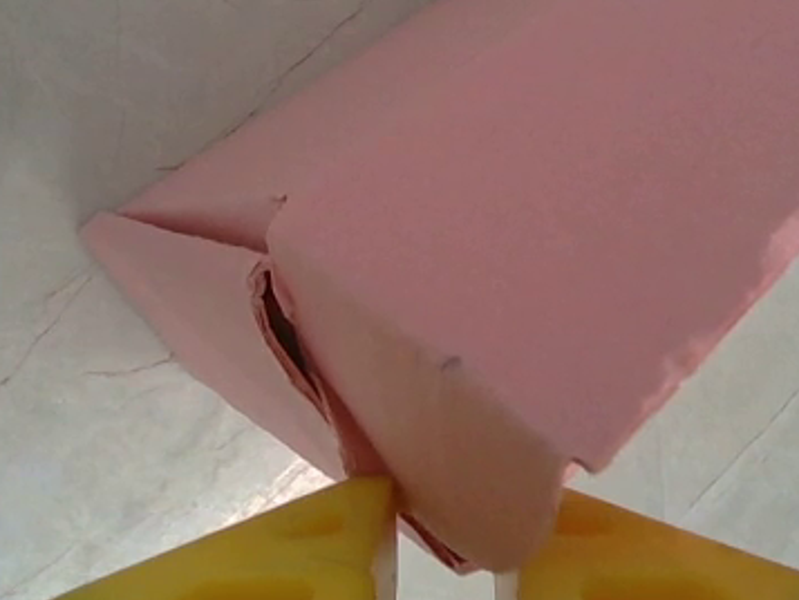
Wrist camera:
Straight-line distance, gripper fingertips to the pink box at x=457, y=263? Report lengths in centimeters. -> About 3.5cm straight-line.
